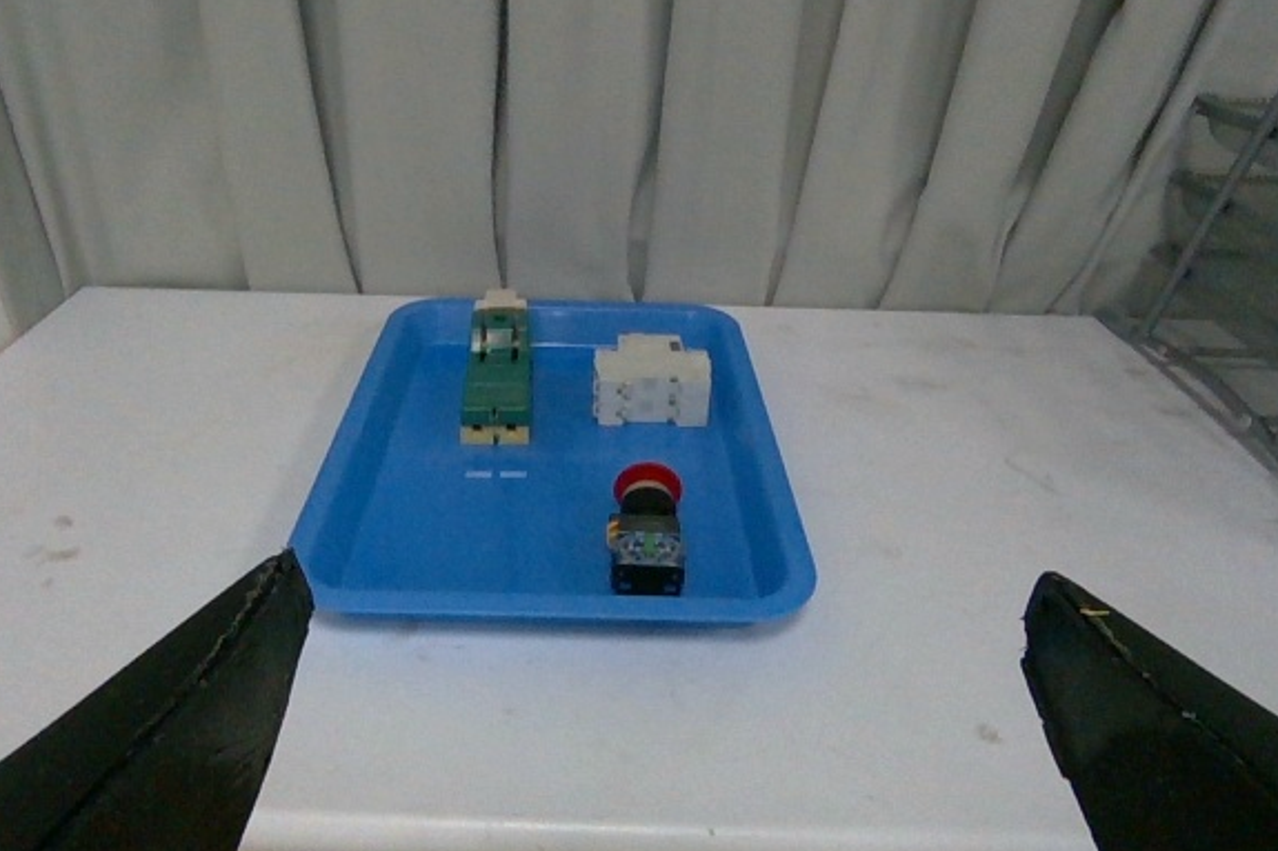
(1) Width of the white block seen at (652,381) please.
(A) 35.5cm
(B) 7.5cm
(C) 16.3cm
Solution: B
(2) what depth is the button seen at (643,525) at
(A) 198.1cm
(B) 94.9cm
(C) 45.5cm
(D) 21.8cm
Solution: C
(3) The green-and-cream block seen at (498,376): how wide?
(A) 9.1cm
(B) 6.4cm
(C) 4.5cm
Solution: C
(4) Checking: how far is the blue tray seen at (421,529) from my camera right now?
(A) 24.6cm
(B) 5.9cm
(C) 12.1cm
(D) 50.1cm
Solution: D
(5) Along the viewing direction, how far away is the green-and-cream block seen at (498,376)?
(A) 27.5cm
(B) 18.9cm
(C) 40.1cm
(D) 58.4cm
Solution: D
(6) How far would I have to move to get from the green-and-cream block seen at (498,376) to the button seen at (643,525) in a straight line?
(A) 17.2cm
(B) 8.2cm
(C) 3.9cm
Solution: A
